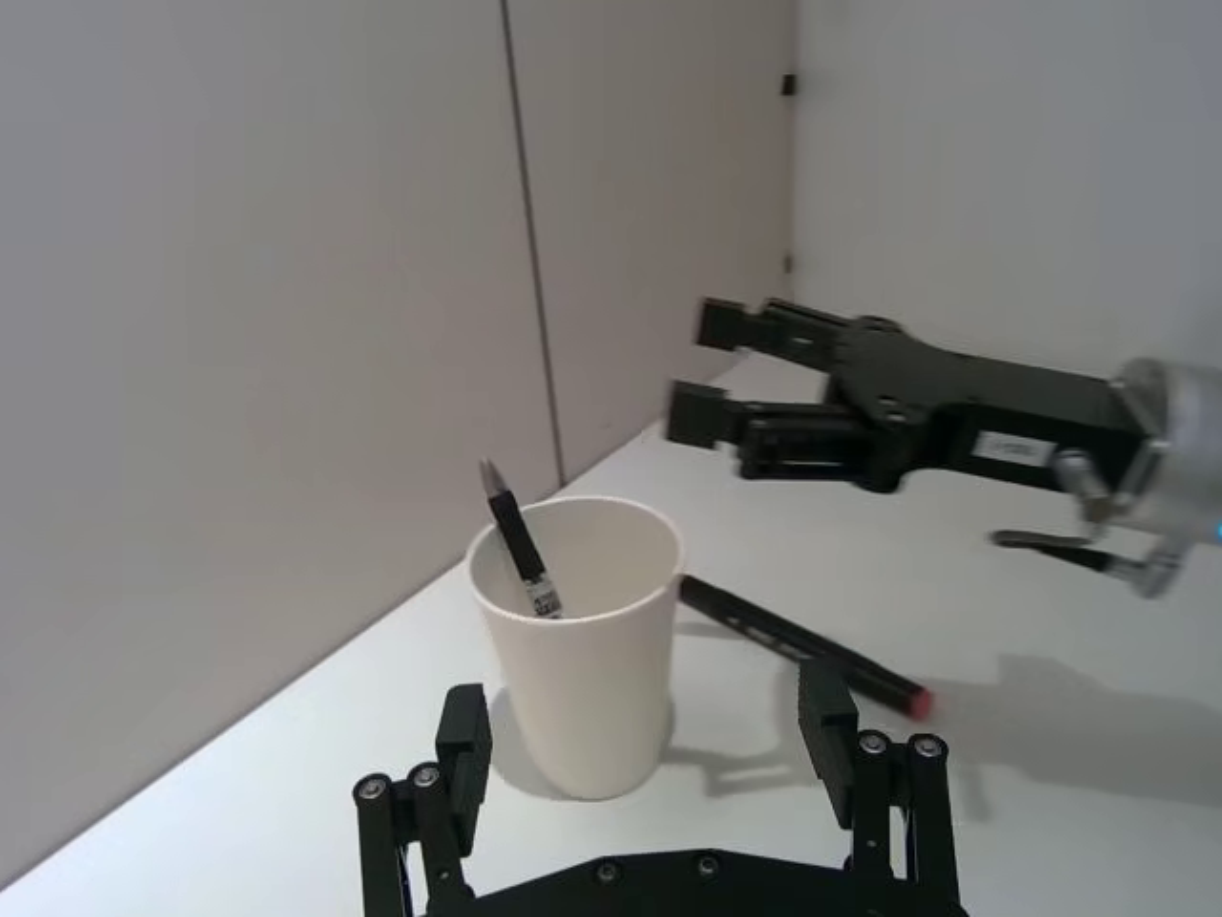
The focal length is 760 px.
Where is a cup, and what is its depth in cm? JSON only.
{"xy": [587, 673], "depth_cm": 28.7}
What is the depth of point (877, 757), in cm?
15.1
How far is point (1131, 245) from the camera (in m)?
0.656
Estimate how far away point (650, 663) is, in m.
0.304
